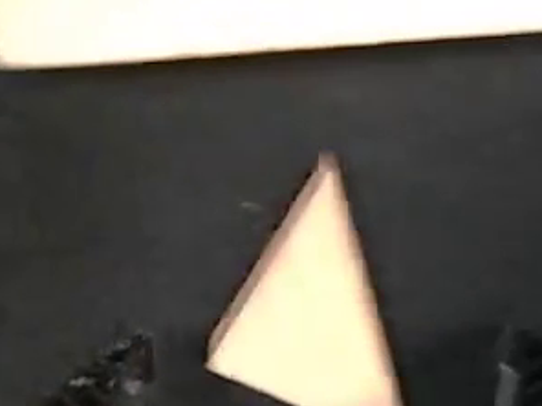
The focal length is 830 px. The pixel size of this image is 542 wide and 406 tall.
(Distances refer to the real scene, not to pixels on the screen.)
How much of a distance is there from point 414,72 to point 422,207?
0.065 ft

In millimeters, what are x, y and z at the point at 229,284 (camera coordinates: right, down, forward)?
(-6, 12, 125)

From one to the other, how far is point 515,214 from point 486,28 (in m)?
0.030

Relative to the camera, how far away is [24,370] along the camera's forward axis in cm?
13.2

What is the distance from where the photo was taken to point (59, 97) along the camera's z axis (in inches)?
4.42

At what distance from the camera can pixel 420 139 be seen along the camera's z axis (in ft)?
0.379

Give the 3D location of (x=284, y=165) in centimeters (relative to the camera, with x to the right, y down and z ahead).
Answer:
(0.2, -0.5, 11.7)

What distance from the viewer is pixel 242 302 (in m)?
0.121

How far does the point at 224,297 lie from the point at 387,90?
3.9cm

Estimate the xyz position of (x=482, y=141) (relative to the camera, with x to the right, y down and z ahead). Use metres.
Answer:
(0.029, -0.008, 0.116)

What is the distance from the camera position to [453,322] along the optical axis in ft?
0.419

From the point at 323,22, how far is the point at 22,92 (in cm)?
4.1

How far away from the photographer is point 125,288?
0.125 metres

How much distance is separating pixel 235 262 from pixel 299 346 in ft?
0.051

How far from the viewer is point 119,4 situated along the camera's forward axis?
0.102 meters

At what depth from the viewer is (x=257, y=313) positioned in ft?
0.391

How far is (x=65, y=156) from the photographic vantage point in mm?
116

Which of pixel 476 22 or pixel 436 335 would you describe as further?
pixel 436 335

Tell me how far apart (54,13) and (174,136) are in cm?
2.3
